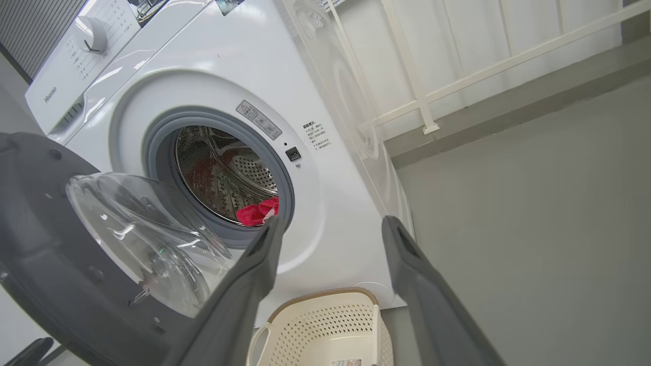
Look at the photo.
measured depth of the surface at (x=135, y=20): 38.0cm
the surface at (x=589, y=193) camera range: 61.3cm
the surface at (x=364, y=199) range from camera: 46.7cm
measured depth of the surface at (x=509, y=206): 72.1cm
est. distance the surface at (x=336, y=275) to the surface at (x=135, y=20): 61.4cm
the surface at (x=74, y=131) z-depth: 51.4cm
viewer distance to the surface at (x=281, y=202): 52.6cm
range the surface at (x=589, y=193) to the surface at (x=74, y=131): 122.3cm
